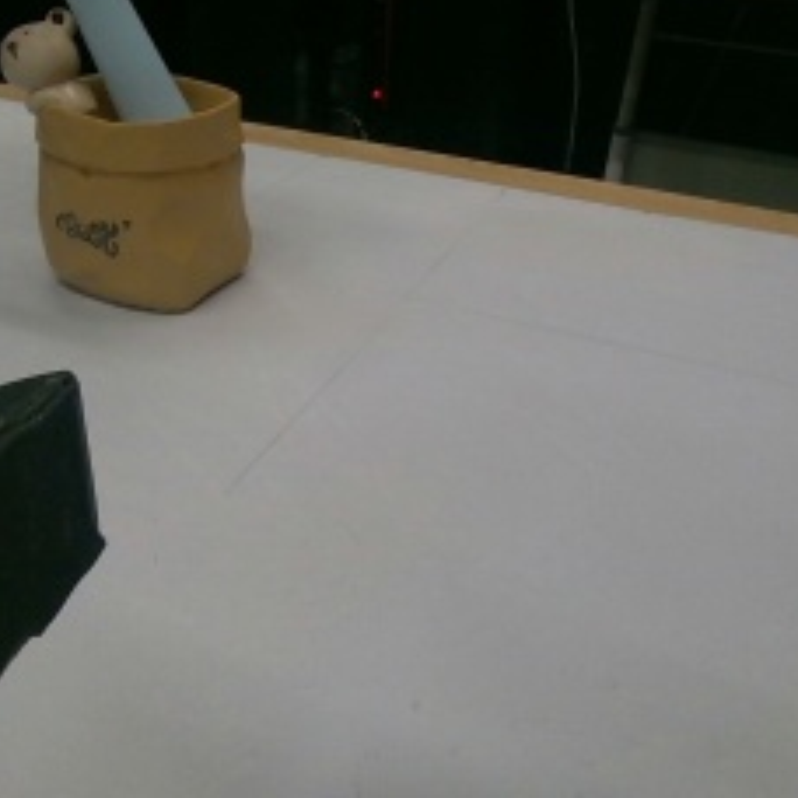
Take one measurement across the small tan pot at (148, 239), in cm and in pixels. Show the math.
Real size ≈ 7.7 cm
Edge pixels: (39, 197), (238, 190)
Apparent size = √((238 − 39)² + (197 − 190)²) = 199 px
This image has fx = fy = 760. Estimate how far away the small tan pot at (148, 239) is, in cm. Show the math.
Distance = focal length × real size ÷ apparent size = 760 × 7.7 ÷ 199 = 29.4 cm
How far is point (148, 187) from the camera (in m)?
0.277
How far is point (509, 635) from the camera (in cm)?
18.2
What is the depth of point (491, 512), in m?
0.218
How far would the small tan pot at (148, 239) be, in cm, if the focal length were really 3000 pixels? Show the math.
Distance = focal length × real size ÷ apparent size = 3000 × 7.7 ÷ 199 = 116.1 cm
